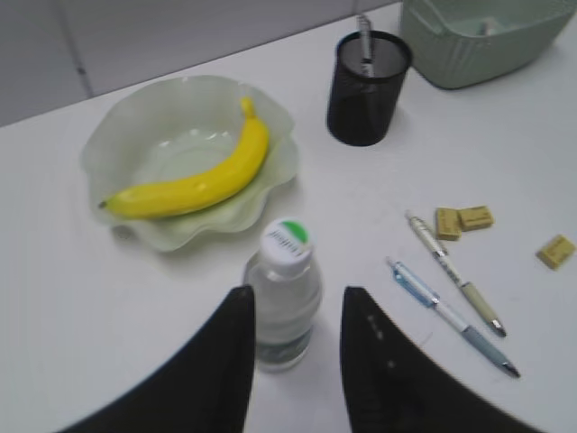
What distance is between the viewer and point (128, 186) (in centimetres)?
45.9

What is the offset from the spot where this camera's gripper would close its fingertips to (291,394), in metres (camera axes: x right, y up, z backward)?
(0.000, -0.122, -0.242)

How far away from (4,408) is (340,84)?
0.42 metres

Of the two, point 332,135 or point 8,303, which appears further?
point 332,135

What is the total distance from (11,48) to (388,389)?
53.5 cm

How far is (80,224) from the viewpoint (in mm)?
451

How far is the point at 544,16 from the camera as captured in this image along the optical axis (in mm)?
610

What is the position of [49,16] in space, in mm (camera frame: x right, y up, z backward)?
(-248, 190, -464)

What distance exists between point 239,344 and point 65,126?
1.701ft

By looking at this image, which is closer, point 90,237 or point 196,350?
point 196,350

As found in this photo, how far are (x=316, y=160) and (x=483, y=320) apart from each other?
23.5 cm

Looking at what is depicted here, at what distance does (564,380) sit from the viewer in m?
0.37

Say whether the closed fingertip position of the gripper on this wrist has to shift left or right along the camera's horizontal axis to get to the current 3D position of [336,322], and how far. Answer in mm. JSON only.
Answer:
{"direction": "right", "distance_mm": 40}

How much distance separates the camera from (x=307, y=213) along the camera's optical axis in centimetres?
46.5

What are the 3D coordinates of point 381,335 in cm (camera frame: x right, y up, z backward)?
(1.9, -2.8, -9.1)

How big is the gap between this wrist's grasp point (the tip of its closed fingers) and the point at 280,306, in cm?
16.2

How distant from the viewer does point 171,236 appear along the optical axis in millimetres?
423

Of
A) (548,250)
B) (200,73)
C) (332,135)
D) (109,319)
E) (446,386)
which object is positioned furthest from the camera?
(200,73)

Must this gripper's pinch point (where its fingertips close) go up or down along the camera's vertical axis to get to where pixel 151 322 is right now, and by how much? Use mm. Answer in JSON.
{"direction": "down", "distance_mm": 73}

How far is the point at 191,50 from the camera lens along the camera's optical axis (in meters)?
0.58

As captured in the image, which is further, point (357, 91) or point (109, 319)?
point (357, 91)

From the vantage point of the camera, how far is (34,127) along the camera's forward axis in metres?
0.53

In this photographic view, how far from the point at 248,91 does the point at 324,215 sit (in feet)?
0.54

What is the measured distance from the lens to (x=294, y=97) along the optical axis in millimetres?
566

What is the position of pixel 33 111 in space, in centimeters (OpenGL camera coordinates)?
(-30.2, 10.5, -53.1)

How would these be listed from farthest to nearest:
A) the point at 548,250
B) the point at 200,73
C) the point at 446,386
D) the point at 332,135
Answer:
the point at 200,73
the point at 332,135
the point at 548,250
the point at 446,386

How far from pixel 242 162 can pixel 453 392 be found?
396 mm
